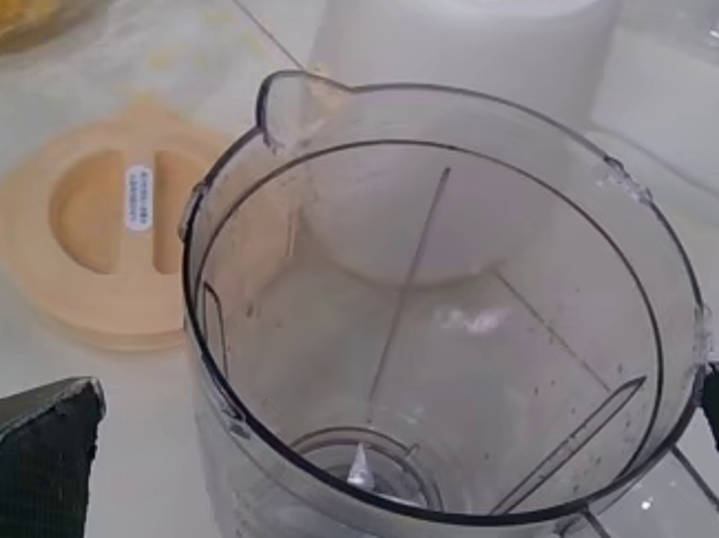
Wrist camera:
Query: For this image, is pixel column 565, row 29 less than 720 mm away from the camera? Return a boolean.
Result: true
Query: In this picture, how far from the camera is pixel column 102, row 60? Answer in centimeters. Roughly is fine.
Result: 48
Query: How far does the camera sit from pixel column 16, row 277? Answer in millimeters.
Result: 368
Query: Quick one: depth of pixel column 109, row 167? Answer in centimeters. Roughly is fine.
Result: 41
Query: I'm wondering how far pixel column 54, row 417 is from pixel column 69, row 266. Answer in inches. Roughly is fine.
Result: 12
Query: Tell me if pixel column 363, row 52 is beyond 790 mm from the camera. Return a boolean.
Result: false
